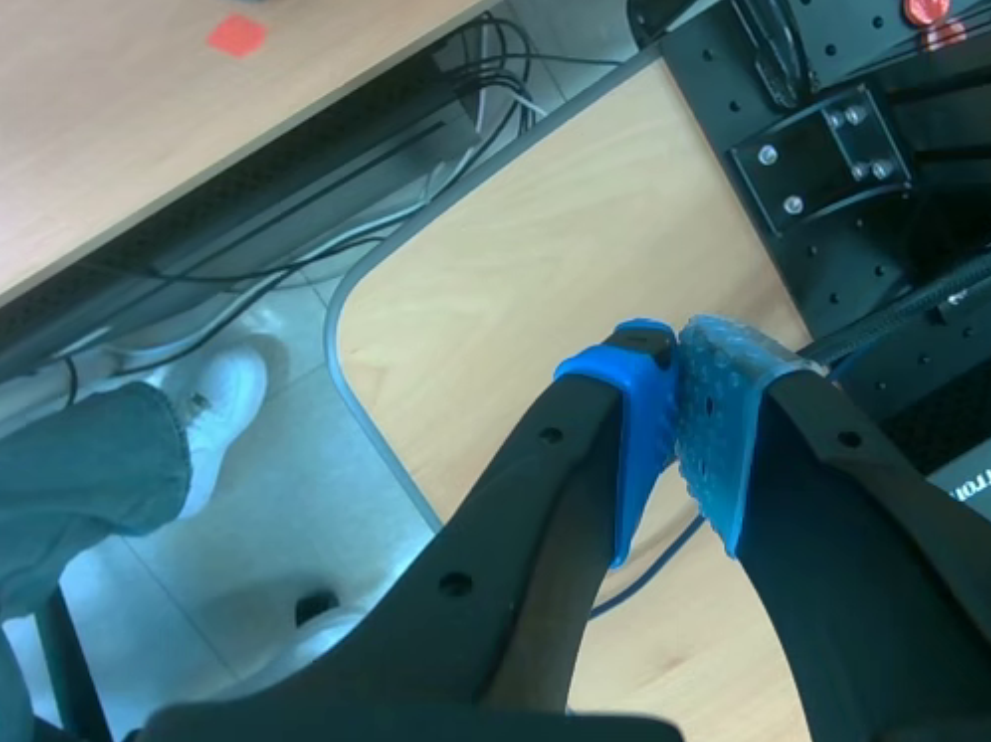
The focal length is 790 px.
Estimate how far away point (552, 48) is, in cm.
108.8
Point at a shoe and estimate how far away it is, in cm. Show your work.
Position in the image: (221, 398)
Opposite edges: (177, 411), (231, 441)
Size in the image = √((231 − 177)² + (441 − 411)²) = 62 px
Physical size ≈ 8.2 cm
Distance = focal length × physical size / size in the image = 790 × 8.2 / 62 = 104.5 cm
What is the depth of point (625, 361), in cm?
11.3
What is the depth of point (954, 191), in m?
0.40
